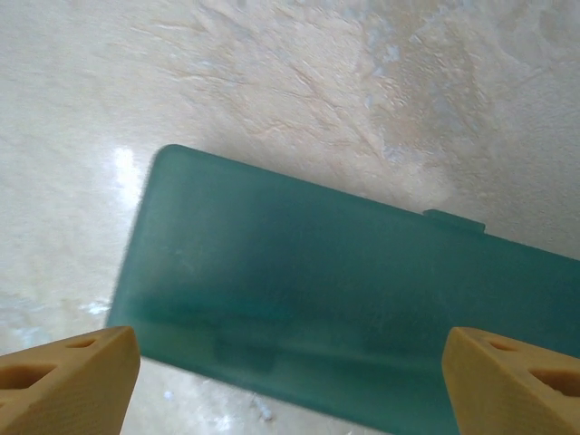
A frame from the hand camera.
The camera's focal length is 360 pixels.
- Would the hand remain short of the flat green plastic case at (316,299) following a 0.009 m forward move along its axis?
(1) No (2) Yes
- 2
